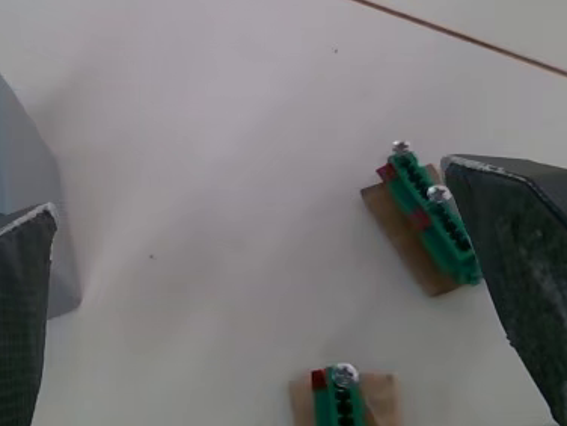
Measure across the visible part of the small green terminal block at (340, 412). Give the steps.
Physical size: about 1.3 cm
Opposite edges: (315, 415), (365, 410)
Apparent size = sqrt((365 - 315)^2 + (415 - 410)^2) = 50 px
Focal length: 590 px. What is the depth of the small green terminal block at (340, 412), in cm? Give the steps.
Depth = focal length * physical size / apparent size = 590 * 1.3 / 50 = 15.3 cm
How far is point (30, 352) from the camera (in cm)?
8.6
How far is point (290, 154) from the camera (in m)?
0.221
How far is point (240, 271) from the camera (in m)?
0.197
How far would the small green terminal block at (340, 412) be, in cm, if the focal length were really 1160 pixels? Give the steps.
Depth = focal length * physical size / apparent size = 1160 * 1.3 / 50 = 30.2 cm
